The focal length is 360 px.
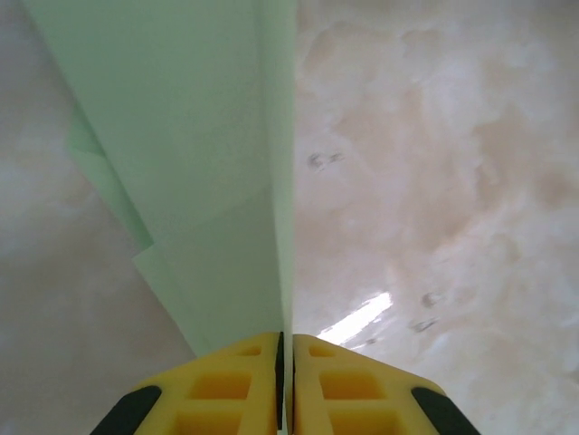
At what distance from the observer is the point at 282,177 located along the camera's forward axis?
0.427ft

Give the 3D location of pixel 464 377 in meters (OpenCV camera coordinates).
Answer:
(0.075, 0.065, 0.145)

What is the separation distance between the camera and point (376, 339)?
135 mm

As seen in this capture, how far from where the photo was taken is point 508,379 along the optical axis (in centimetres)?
15.2

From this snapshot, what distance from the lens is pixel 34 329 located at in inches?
4.07

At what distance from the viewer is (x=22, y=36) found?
10.6cm

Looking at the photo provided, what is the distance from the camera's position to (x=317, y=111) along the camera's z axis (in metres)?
0.133

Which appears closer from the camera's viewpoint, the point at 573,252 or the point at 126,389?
the point at 126,389

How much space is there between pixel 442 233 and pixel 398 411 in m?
0.104

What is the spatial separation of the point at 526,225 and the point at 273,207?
11.8 cm

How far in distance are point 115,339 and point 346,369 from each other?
76 mm

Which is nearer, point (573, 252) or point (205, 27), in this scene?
point (205, 27)

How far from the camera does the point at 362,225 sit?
136 mm

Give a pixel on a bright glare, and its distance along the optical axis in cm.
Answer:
(357, 319), 13.3 cm

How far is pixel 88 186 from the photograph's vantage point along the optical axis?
0.359ft

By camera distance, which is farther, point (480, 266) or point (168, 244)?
point (480, 266)

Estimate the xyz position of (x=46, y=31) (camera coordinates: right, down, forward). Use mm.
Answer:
(-73, -58, 108)

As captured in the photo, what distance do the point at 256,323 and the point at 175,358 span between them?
0.028 metres
